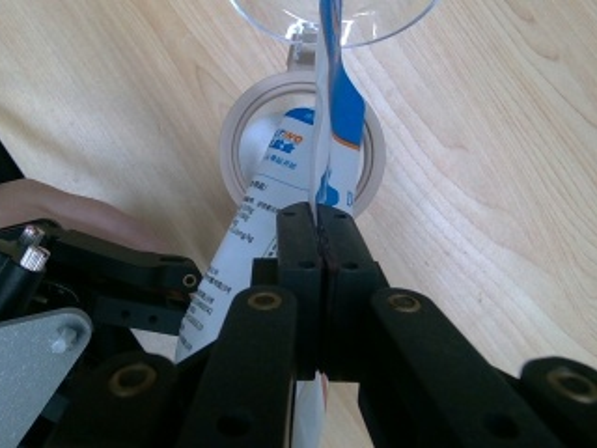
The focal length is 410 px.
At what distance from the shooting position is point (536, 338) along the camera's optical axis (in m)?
0.30

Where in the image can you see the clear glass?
(379, 17)

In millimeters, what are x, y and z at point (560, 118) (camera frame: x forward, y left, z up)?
(304, -190, 77)

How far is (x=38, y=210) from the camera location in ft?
0.54

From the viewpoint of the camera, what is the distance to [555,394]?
5.7 cm

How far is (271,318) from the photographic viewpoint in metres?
0.07

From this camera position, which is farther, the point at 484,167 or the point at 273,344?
the point at 484,167

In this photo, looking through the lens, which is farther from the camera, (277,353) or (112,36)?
(112,36)

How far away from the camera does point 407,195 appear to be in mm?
292

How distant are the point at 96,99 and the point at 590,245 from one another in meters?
0.37

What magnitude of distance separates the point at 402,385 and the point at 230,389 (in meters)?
0.03

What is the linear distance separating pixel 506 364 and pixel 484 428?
0.955 feet

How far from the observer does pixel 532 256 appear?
0.30 m

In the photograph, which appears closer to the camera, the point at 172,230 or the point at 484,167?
the point at 172,230

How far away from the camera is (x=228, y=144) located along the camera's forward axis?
0.19m

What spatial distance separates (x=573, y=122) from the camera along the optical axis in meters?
0.30

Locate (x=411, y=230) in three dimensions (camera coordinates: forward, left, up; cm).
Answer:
(29.2, -7.9, -0.5)

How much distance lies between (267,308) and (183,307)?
93mm
